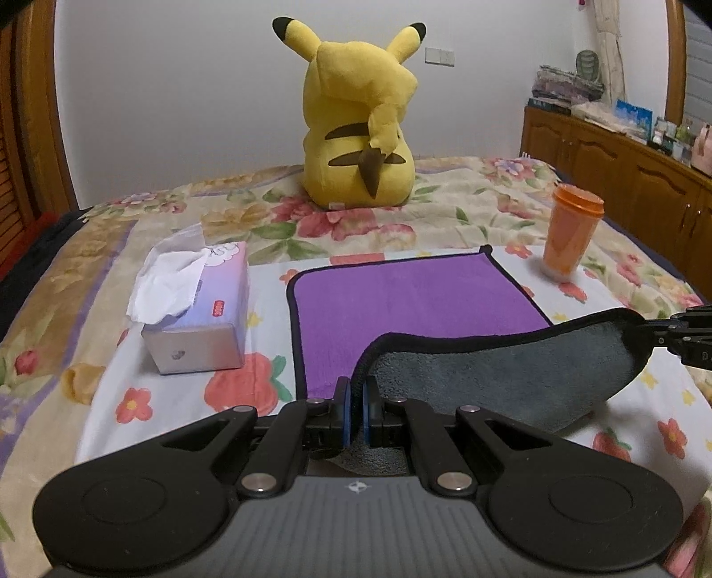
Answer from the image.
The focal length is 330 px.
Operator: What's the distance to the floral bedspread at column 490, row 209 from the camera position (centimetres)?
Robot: I'd say 69.3 cm.
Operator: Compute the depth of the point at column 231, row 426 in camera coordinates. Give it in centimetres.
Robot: That's 8.1 cm.
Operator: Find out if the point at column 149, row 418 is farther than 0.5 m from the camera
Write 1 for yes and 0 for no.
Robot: 0
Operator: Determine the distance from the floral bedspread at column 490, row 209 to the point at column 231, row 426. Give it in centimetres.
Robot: The distance is about 74.1 cm.
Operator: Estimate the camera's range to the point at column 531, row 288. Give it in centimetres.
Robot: The camera is 42.4 cm from the point at column 531, row 288.
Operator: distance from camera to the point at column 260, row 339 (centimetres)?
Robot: It's roughly 33.2 cm from the lens.
